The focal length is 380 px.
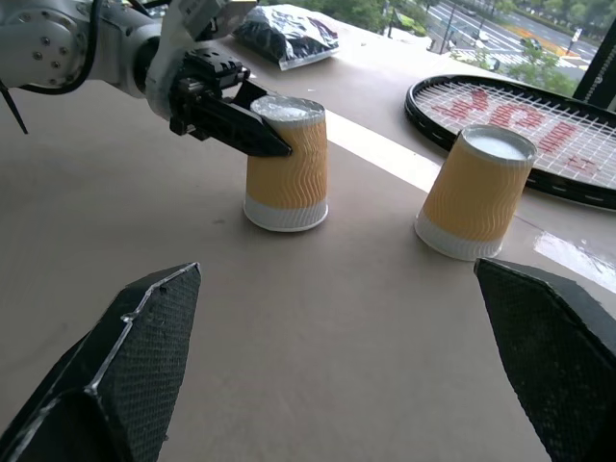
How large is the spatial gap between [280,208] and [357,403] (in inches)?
5.48

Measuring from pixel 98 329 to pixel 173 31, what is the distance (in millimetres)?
241

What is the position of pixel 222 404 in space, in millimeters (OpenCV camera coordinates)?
(-41, 90, 194)

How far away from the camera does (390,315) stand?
9.61 inches

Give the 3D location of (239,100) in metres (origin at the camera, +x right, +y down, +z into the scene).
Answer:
(-0.049, -0.101, 0.292)

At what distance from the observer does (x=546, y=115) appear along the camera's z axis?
0.454 meters

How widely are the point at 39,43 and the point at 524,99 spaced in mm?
522

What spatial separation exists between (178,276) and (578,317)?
0.262ft

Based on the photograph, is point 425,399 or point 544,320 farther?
point 425,399

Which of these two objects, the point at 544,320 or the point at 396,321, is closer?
the point at 544,320

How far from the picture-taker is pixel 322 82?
1.708 ft

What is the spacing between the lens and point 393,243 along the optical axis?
29.3 centimetres

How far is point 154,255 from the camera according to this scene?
0.266 meters

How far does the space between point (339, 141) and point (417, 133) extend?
96 millimetres

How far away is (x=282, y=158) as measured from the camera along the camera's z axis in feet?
0.844

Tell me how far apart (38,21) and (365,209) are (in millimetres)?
267

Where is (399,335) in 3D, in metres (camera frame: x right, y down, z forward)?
(0.060, 0.064, 0.233)

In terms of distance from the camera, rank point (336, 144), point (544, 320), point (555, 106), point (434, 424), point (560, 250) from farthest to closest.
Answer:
point (555, 106) → point (336, 144) → point (560, 250) → point (434, 424) → point (544, 320)

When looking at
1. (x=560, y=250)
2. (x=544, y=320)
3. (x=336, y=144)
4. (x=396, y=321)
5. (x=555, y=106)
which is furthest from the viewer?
(x=555, y=106)

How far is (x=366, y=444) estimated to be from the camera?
18.6 cm

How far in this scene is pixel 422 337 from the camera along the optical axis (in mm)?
234

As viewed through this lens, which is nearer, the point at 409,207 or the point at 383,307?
the point at 383,307

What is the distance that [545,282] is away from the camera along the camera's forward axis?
75 millimetres
